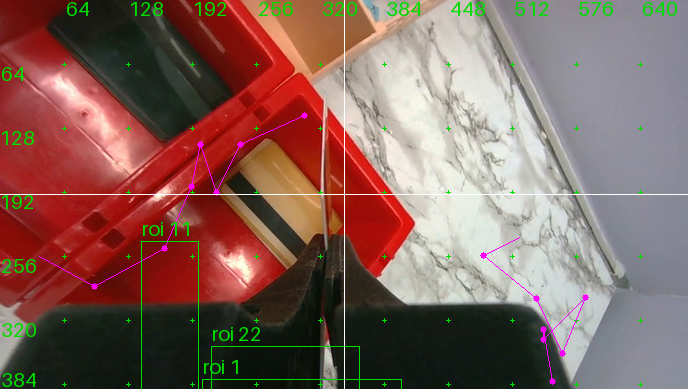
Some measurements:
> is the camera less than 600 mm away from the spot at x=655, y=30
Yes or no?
yes
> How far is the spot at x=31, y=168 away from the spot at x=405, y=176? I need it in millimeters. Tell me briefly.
roughly 266 mm
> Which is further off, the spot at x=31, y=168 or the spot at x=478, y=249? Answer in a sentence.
The spot at x=478, y=249 is further away.
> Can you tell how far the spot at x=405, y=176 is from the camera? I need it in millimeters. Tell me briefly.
About 327 mm.
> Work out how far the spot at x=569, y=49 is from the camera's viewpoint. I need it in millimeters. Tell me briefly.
Looks like 396 mm.
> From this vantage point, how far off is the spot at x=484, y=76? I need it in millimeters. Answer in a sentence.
The camera is 391 mm from the spot at x=484, y=76.
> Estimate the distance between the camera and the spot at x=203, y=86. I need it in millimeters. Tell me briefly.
233 mm from the camera.
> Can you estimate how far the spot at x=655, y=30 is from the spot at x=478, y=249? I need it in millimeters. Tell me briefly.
Approximately 269 mm.
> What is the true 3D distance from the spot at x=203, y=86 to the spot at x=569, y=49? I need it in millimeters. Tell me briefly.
Roughly 396 mm.
